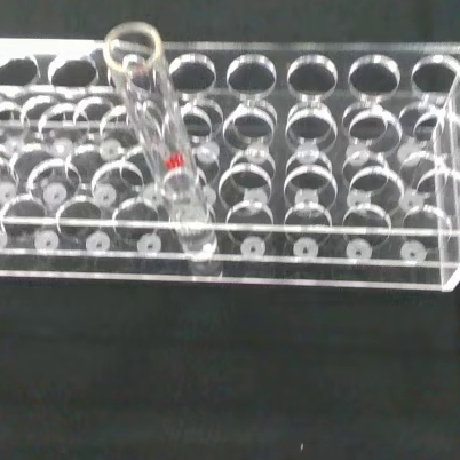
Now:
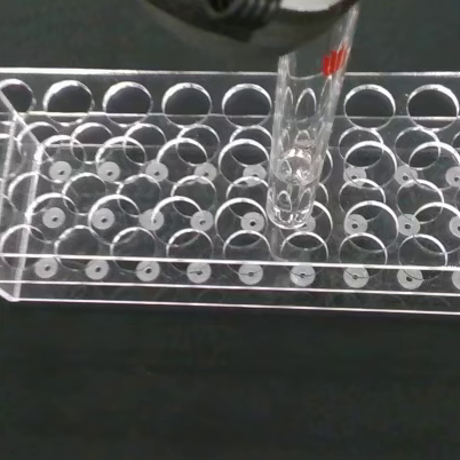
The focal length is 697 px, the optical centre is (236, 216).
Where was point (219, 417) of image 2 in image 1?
[119, 383]
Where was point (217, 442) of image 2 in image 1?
[117, 408]
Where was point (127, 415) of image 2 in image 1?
[27, 385]
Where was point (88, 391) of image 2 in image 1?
out of view
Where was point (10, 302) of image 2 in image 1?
out of view
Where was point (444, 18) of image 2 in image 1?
out of view
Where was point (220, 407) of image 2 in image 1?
[120, 374]
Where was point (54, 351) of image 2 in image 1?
out of view
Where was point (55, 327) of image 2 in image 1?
out of view
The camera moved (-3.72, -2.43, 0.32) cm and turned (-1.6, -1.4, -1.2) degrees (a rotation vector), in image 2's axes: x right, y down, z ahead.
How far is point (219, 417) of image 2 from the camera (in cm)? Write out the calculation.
Same point in image 1: (119, 383)
Lens distortion: small
Without the rotation = (119, 383) rotated by (1.6, 1.4, 1.2) degrees = (134, 360)
Shift in x = 134 − 219 = -85 px
Pixels from centre = 134 − 236 = -102 px
Depth = (focal length × move right − pixels from centre × move ahead) / shift = (697 × (-3.72) − (-102) × 0.32) / (-85) = (-2592.84 − (-32.64)) / (-85) = -2560.2 / (-85) = 30.1 cm
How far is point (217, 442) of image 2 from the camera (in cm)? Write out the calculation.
Same point in image 1: (117, 408)
Lens distortion: small
Without the rotation = (117, 408) rotated by (1.6, 1.4, 1.2) degrees = (132, 384)
Shift in x = 132 − 217 = -85 px
Pixels from centre = 132 − 236 = -104 px
Depth = (focal length × move right − pixels from centre × move ahead) / shift = (697 × (-3.72) − (-104) × 0.32) / (-85) = (-2592.84 − (-33.28)) / (-85) = -2559.56 / (-85) = 30.1 cm
